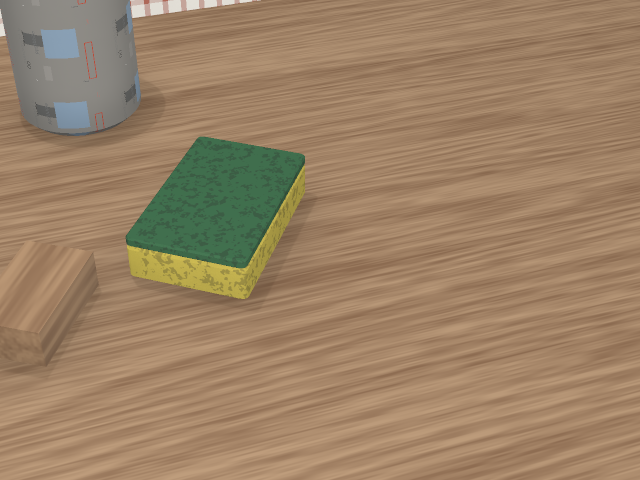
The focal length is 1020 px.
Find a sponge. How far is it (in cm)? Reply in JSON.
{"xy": [217, 217], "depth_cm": 59.0}
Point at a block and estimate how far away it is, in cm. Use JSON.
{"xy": [43, 299], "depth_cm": 54.1}
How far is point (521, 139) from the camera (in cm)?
71.2
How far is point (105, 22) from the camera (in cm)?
66.6
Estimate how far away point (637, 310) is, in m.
0.57
